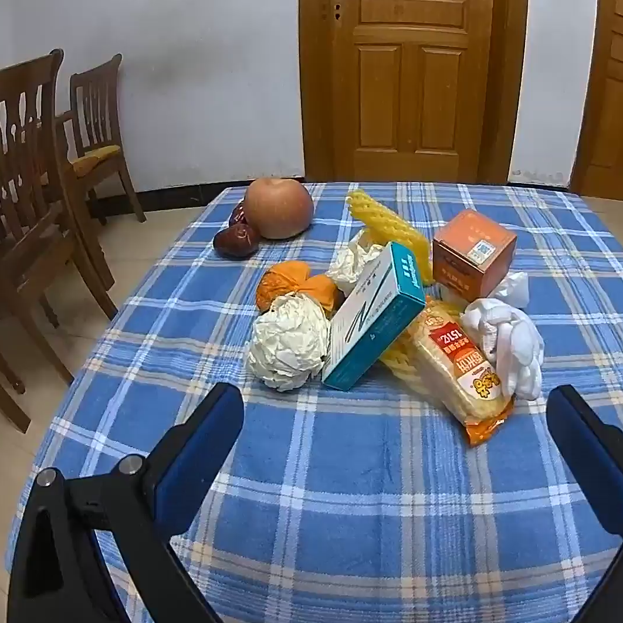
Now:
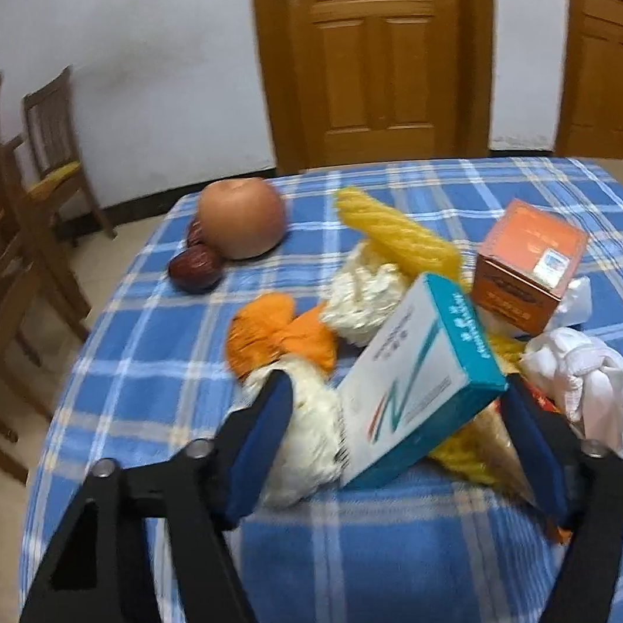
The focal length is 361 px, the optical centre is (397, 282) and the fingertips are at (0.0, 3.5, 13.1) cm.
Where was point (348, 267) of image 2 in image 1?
[350, 245]
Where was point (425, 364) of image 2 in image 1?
[381, 289]
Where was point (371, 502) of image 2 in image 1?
[340, 399]
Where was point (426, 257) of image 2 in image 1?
[403, 239]
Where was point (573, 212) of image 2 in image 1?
[542, 232]
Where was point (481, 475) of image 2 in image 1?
[419, 386]
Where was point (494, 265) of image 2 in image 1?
[443, 247]
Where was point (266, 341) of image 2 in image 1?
[287, 290]
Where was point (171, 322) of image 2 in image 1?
[213, 276]
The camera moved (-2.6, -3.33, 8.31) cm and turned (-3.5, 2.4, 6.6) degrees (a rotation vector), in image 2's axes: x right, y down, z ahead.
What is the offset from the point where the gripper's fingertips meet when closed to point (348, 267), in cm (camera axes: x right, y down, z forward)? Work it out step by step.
In image 1: (350, 245)
Lens distortion: small
Without the rotation = (350, 245) rotated by (3.5, -2.4, -6.6) degrees = (329, 229)
Shift in y = 229 − 267 = -38 px
Pixels from centre = 229 − 282 = -53 px
Depth = (focal length × move down − pixels from centre × move ahead) ÷ shift = (361 × (-3.33) − (-53) × 8.31) ÷ (-38) = (-1202.13 − (-440.43)) ÷ (-38) = -761.7 ÷ (-38) = 20.0 cm
Right of the camera = (x − centre x) × depth ÷ focal length = (348 − 397) × 20.0 ÷ 361 = -2.7 cm
Down from the camera = (y − centre y) × depth ÷ focal length = (267 − 282) × 20.0 ÷ 361 = -0.8 cm
Offset = (right, down, depth) − fingertips = (-2.7, -0.8, 20.0) − (0.0, 3.5, 13.1) = (-2.7, -4.3, 6.9) cm
Is that point where the fingertips would close? no
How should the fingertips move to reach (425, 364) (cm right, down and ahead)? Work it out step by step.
In image 1: (381, 289)
Lens distortion: small
Without the rotation = (381, 289) rotated by (3.5, -2.4, -6.6) degrees = (365, 270)
Shift in y = 270 − 364 = -94 px
Pixels from centre = 270 − 282 = -12 px
Depth = (focal length × move down − pixels from centre × move ahead) ÷ shift = (361 × (-3.33) − (-12) × 8.31) ÷ (-94) = (-1202.13 − (-99.72)) ÷ (-94) = -1102.41 ÷ (-94) = 11.7 cm
Right of the camera = (x − centre x) × depth ÷ focal length = (425 − 397) × 11.7 ÷ 361 = 0.9 cm
Down from the camera = (y − centre y) × depth ÷ focal length = (364 − 282) × 11.7 ÷ 361 = 2.7 cm
Offset = (right, down, depth) − fingertips = (0.9, 2.7, 11.7) − (0.0, 3.5, 13.1) = (0.9, -0.8, -1.4) cm
Is that point where the fingertips would close? maybe
